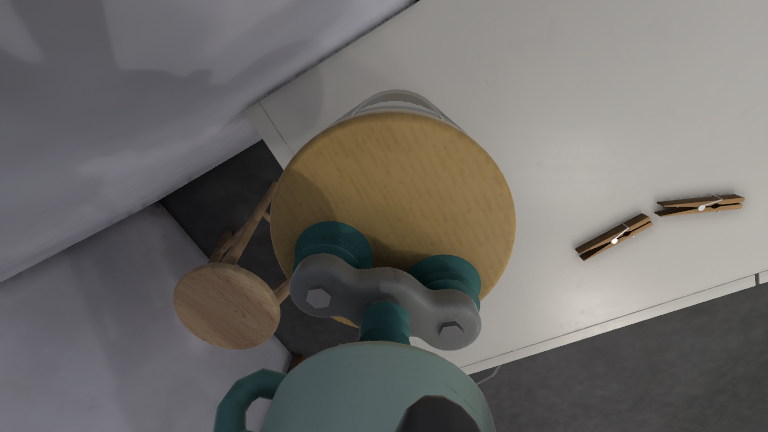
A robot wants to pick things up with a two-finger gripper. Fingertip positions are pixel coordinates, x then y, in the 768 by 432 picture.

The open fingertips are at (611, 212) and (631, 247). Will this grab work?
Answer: Yes

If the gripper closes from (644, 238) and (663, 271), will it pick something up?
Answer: No

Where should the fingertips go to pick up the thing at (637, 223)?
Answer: [[603, 224], [616, 247]]

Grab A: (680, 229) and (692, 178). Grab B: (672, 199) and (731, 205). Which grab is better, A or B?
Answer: A

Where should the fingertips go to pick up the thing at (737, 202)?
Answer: [[690, 219], [700, 187]]

